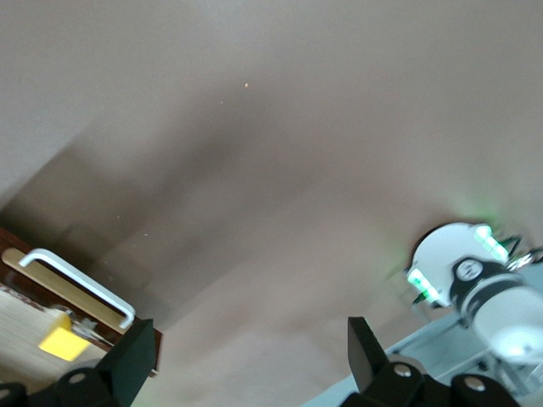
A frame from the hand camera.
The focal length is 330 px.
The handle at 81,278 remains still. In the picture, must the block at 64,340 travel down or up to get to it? up
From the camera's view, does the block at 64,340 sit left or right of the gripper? left
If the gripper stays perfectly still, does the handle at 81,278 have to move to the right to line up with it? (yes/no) Yes.
